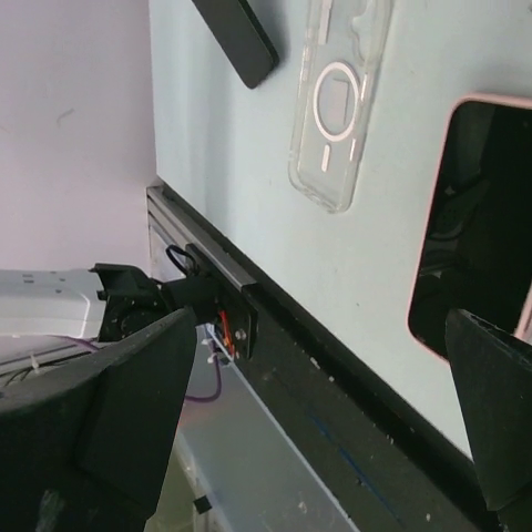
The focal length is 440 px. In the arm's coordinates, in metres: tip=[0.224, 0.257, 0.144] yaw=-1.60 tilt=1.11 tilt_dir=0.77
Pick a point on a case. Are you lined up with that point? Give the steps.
Case: at (347, 30)
Going straight down, the gripper lands at: (512, 273)
Offset right in the picture: about -0.136 m
Offset up in the picture: about 0.144 m
Picture right, in the arm's axes = (cos(yaw), sin(yaw)) = (cos(-1.60), sin(-1.60)) = (-0.029, -1.000)
Picture up, in the arm's axes = (-sin(yaw), cos(yaw)) = (1.000, -0.029)
Move = offset right * picture right + offset up * picture up = -0.136 * (-0.029, -1.000) + 0.144 * (1.000, -0.029) = (0.148, 0.132) m
New position = tip + move = (0.224, 0.257) + (0.148, 0.132) = (0.372, 0.389) m
Distance to move = sqrt(0.148^2 + 0.132^2) = 0.198 m
Lined up (within 0.02 m)? 0.198 >= 0.02, so no
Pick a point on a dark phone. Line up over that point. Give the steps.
Dark phone: at (234, 24)
Going straight down, the gripper lands at: (512, 273)
Offset right in the picture: about -0.248 m
Offset up in the picture: about 0.171 m
Picture right, in the arm's axes = (cos(yaw), sin(yaw)) = (cos(-1.60), sin(-1.60)) = (-0.029, -1.000)
Picture up, in the arm's axes = (-sin(yaw), cos(yaw)) = (1.000, -0.029)
Move = offset right * picture right + offset up * picture up = -0.248 * (-0.029, -1.000) + 0.171 * (1.000, -0.029) = (0.178, 0.243) m
New position = tip + move = (0.224, 0.257) + (0.178, 0.243) = (0.402, 0.500) m
Distance to move = sqrt(0.178^2 + 0.243^2) = 0.301 m
Lined up before the move (within 0.02 m)? 0.301 >= 0.02, so no
